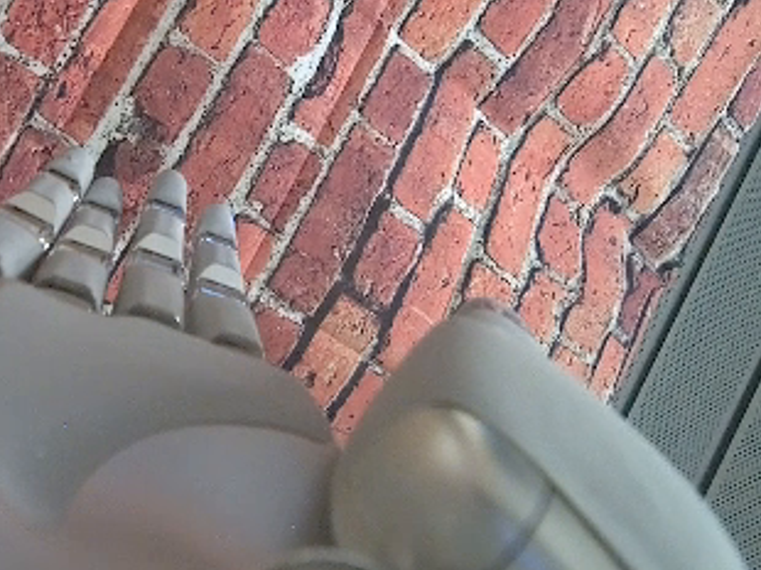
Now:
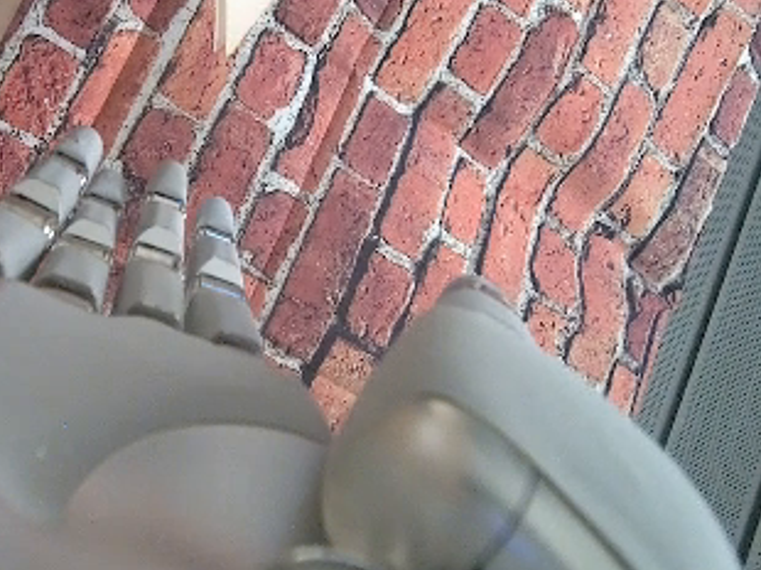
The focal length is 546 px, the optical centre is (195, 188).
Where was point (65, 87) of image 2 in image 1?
[78, 14]
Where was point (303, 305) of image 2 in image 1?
[310, 260]
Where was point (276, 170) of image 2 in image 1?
[293, 120]
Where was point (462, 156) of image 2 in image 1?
[481, 119]
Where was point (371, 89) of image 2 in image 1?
[396, 42]
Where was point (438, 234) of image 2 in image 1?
[449, 198]
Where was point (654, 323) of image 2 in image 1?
[648, 299]
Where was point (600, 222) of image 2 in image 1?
[608, 196]
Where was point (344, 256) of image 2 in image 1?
[355, 213]
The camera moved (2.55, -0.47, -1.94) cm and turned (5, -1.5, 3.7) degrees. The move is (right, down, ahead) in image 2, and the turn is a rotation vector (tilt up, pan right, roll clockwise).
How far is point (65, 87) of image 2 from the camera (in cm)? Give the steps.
In image 1: (78, 14)
Lens distortion: small, but non-square pixels can throw off triangulation
Estimated depth: about 53.7 cm
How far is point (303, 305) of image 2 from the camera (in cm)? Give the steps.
In image 1: (310, 260)
Lens distortion: small, but non-square pixels can throw off triangulation
Estimated depth: about 56.8 cm
